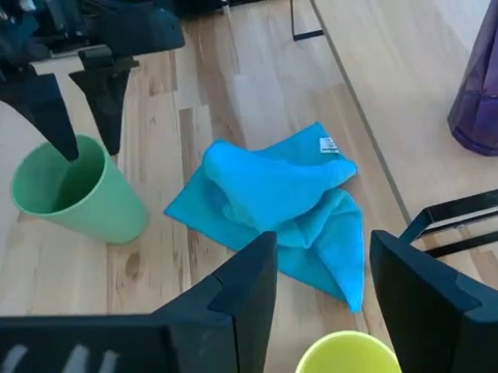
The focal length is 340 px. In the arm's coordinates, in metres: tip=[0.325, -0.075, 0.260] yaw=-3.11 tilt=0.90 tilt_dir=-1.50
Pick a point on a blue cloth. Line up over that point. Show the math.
Blue cloth: at (255, 192)
Where the gripper would land: (321, 341)
Gap right in the image ≈ -0.066 m
Gap up in the image ≈ 0.141 m
Image right, in the arm's axes = (cos(yaw), sin(yaw)) = (cos(-3.11), sin(-3.11)) = (-1.000, -0.032)
Image up, in the arm's axes = (-sin(yaw), cos(yaw)) = (0.032, -1.000)
Move = gap right × image right + gap up × image up = -0.066 × (-1.000, -0.032) + 0.141 × (0.032, -1.000) = (0.071, -0.139) m
Target = tip + move = (0.325, -0.075) + (0.071, -0.139) = (0.396, -0.214) m
Length of the move = √(0.071² + (-0.139)²) = 0.156 m
Lined up before moving (within 0.02 m)? 0.156 ≥ 0.02, so no
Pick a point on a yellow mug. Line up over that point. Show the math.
Yellow mug: at (348, 351)
Where the gripper would land: (321, 341)
Gap right in the image ≈ 0.021 m
Gap up in the image ≈ -0.016 m
Image right, in the arm's axes = (cos(yaw), sin(yaw)) = (cos(-3.11), sin(-3.11)) = (-1.000, -0.032)
Image up, in the arm's axes = (-sin(yaw), cos(yaw)) = (0.032, -1.000)
Move = gap right × image right + gap up × image up = 0.021 × (-1.000, -0.032) + (-0.016) × (0.032, -1.000) = (-0.022, 0.015) m
Target = tip + move = (0.325, -0.075) + (-0.022, 0.015) = (0.303, -0.060) m
Length of the move = √((-0.022)² + 0.015²) = 0.027 m
Lined up before moving (within 0.02 m)? 0.027 ≥ 0.02, so no
